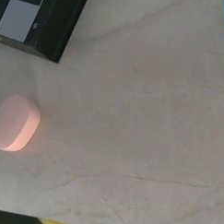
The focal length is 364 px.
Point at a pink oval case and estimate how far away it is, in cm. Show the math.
Location: (15, 122)
Edges: (2, 149), (27, 98)
Size in the image = √((27 − 2)² + (149 − 98)²) = 57 px
True size ≈ 5.7 cm
Depth = focal length × true size / size in the image = 364 × 5.7 / 57 = 36.4 cm
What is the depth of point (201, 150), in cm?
31.4
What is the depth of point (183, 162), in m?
0.318
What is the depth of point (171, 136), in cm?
32.6
